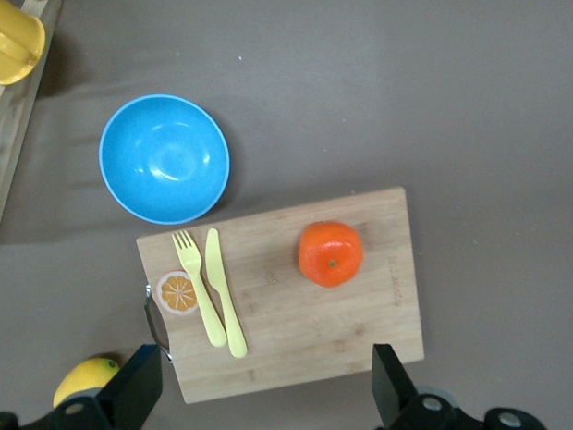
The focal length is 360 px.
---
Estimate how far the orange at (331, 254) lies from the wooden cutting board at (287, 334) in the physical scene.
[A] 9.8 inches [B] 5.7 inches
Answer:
[B] 5.7 inches
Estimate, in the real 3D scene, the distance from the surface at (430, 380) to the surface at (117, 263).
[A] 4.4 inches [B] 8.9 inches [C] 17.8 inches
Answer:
[C] 17.8 inches
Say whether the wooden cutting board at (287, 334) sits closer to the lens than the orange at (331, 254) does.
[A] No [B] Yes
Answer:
[A] No
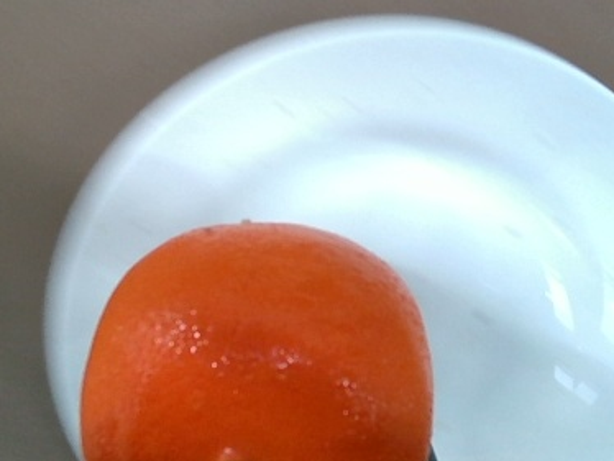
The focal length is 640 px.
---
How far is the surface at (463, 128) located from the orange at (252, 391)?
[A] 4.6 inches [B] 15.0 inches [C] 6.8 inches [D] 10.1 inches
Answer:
[A] 4.6 inches
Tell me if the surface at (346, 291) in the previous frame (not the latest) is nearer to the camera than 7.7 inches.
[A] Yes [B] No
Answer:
[B] No
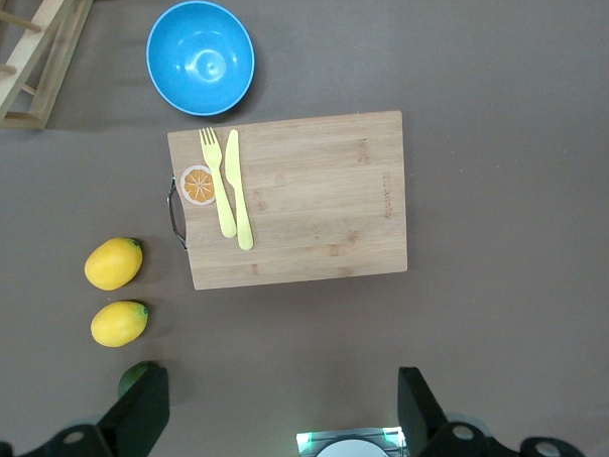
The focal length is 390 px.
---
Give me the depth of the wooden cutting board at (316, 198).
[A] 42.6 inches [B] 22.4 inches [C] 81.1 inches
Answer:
[B] 22.4 inches
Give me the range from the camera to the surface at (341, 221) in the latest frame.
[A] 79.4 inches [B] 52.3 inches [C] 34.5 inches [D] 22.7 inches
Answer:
[D] 22.7 inches
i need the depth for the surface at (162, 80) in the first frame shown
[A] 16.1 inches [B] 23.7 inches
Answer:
[A] 16.1 inches
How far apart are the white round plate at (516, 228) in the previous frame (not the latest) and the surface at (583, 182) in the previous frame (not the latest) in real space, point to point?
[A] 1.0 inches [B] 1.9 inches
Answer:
[A] 1.0 inches
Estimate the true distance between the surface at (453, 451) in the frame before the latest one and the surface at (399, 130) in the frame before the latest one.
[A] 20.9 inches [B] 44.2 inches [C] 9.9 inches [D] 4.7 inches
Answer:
[D] 4.7 inches
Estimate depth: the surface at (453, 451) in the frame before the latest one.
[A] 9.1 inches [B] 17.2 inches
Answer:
[A] 9.1 inches
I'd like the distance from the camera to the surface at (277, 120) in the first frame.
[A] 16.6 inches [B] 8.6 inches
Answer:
[A] 16.6 inches
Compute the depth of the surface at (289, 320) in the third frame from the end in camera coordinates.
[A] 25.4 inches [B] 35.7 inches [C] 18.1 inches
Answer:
[C] 18.1 inches
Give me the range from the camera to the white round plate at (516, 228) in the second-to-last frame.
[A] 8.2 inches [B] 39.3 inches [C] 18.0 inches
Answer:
[A] 8.2 inches
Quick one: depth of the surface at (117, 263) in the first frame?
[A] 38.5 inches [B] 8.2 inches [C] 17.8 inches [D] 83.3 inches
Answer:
[C] 17.8 inches
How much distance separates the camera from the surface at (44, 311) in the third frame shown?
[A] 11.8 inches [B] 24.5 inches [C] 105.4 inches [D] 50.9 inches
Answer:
[B] 24.5 inches
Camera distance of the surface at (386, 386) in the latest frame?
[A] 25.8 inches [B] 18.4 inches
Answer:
[A] 25.8 inches
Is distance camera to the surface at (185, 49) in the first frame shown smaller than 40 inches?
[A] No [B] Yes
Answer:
[B] Yes
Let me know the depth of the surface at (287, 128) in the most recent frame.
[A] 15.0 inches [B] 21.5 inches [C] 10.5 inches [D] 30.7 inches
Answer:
[B] 21.5 inches
